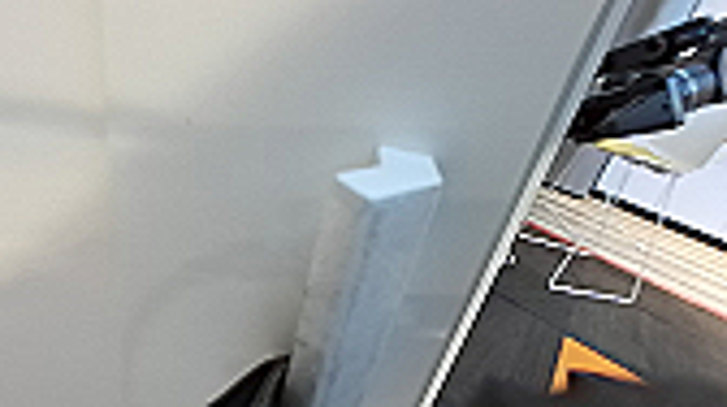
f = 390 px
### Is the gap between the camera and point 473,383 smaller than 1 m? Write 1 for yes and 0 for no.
0

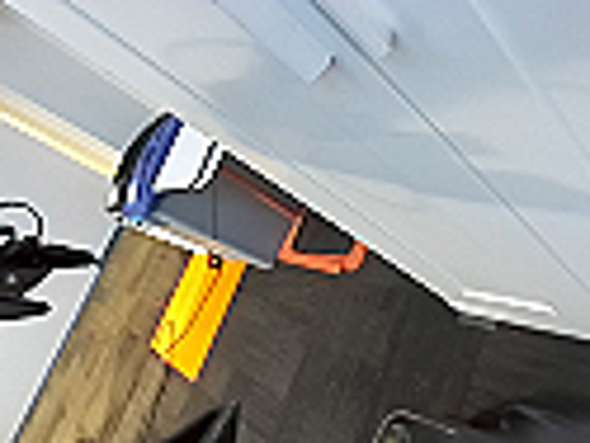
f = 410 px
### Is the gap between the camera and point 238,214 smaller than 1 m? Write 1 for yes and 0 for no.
0

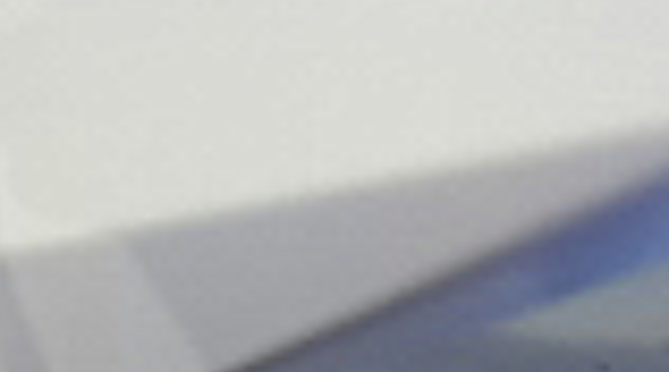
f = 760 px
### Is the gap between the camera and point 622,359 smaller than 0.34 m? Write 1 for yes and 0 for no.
0

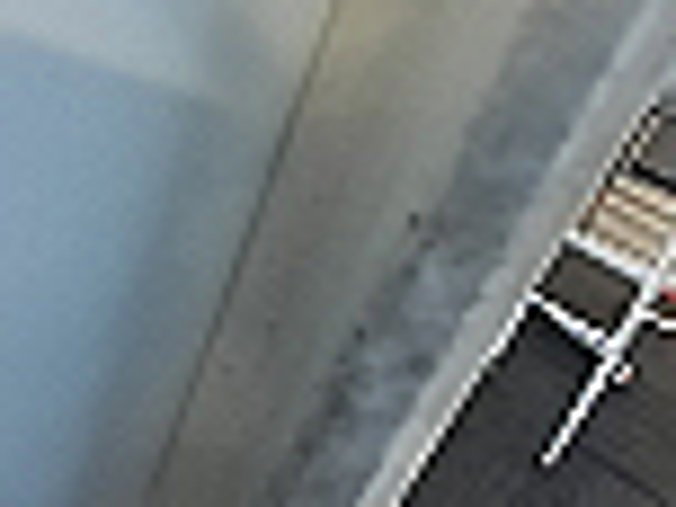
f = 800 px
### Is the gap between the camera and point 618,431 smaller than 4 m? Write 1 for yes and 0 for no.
1

